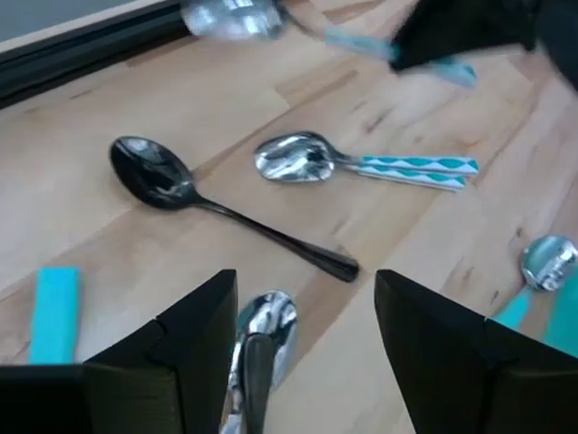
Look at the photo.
Query: Viewing this image upside down (turned, not mirrored), which side of the turquoise-handled spoon at (366, 165) is the silver spoon at (266, 325) on, right or left?
Result: right
Query: With a horizontal ruler's zero at the left edge of the photo, which has the larger reading, the turquoise-handled spoon at (366, 165) or the black spoon at (164, 180)?
Result: the turquoise-handled spoon
Query: Viewed upside down, would the black spoon at (164, 180) look lower in the photo than the silver spoon at (266, 325)?
Result: yes
Query: Trimming a strip off just one side edge, which side, left or right, would you crop to cut out the black spoon at (164, 180) but keep the silver spoon at (266, 325)?
Result: left
Query: Which of the silver spoon at (266, 325) or the turquoise-handled spoon at (366, 165) survives longer if the picture is cropped downward from its top?
Result: the silver spoon
